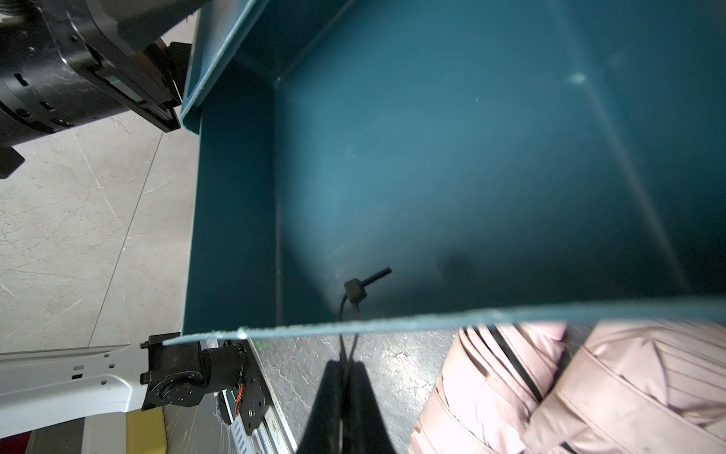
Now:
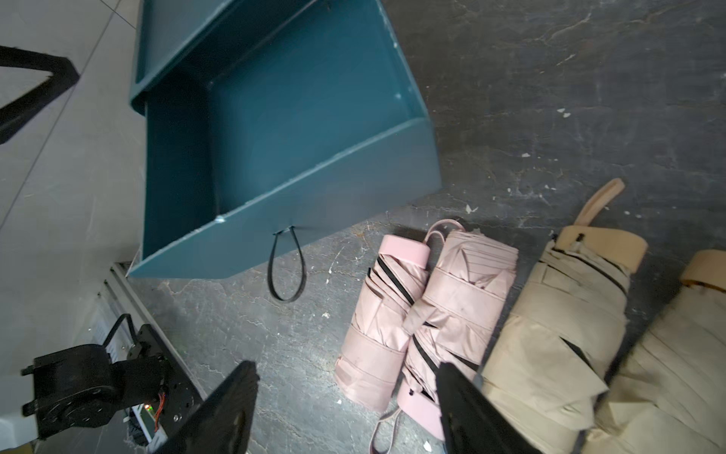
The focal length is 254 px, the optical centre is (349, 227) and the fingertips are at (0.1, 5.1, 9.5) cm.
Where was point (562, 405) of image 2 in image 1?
out of view
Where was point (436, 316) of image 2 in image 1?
[587, 441]
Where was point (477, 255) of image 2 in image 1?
[689, 361]
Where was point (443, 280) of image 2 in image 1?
[607, 385]
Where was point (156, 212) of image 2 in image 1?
[203, 241]
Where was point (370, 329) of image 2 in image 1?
[464, 413]
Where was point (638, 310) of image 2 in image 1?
out of view
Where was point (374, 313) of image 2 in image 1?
[472, 392]
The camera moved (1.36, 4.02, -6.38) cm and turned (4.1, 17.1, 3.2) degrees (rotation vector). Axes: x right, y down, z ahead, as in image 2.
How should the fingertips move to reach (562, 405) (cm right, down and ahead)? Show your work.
Same point in image 1: out of view, so can't triangulate
Estimated depth ≈ 17.6 cm
Right of the camera ≈ 14.8 cm
Down from the camera ≈ 11.5 cm
From the fingertips = (right, down, depth) − fingertips = (14.8, 11.5, 17.6) − (0.1, 5.1, 9.5) = (14.7, 6.4, 8.1) cm
Between the fingers? no
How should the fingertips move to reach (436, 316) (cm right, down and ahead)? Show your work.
Same point in image 1: (587, 441)
Lens distortion: small
Without the rotation = (587, 441) rotated by (-4.1, -17.1, -3.2) degrees = (491, 416)
Shift in y = 416 − 316 = 100 px
Pixels from centre = 416 − 227 = 189 px
Depth = (focal length × move down − pixels from centre × move ahead) / shift = (254 × 4.02 − 189 × (-6.38)) / 100 = (1021.08 − (-1205.82)) / 100 = 2226.9 / 100 = 22.3 cm
Right of the camera ≈ 7.6 cm
Down from the camera ≈ 7.3 cm
From the fingertips = (right, down, depth) − fingertips = (7.6, 7.3, 22.3) − (0.1, 5.1, 9.5) = (7.5, 2.2, 12.8) cm
Between the fingers? no
